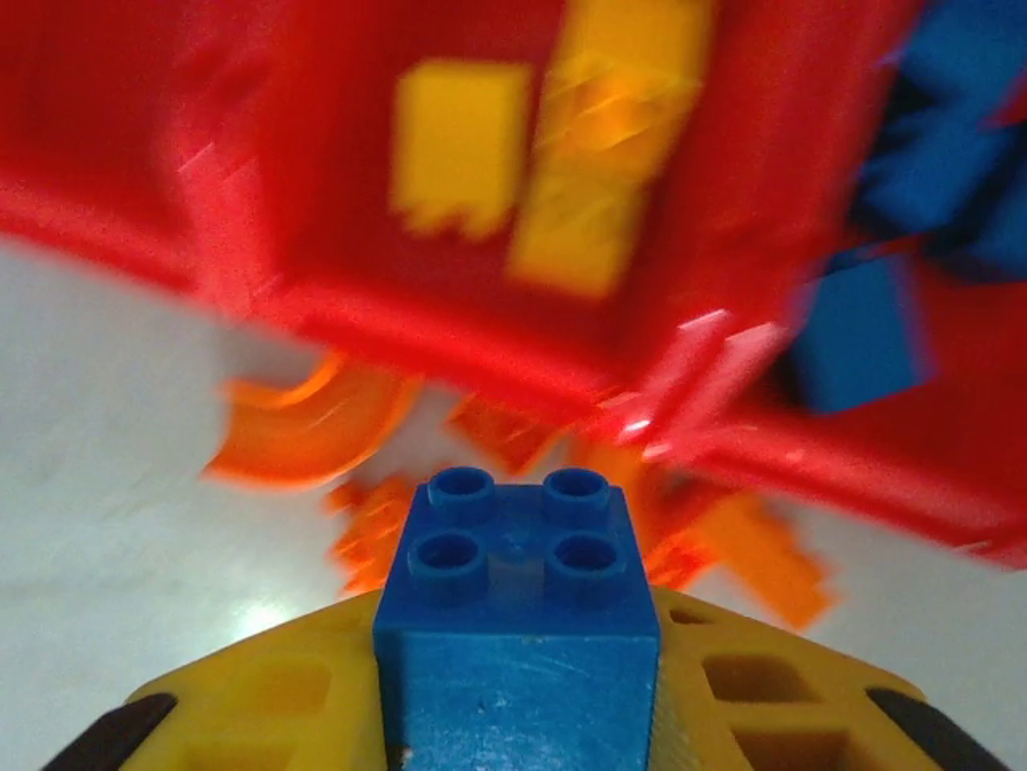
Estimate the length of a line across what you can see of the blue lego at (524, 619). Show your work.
Physical span ≈ 2.9 cm
Edges: (374, 619), (657, 619)
Span in the image = 657 − 374 = 283 px
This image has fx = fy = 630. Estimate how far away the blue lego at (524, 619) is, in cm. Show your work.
Depth = focal length × physical span ÷ span in the image = 630 × 2.9 ÷ 283 = 6.5 cm
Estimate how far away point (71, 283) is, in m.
0.219
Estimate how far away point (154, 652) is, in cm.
23.1
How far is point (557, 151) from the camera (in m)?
0.181
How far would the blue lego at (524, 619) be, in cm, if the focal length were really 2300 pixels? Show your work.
Depth = focal length × physical span ÷ span in the image = 2300 × 2.9 ÷ 283 = 23.6 cm
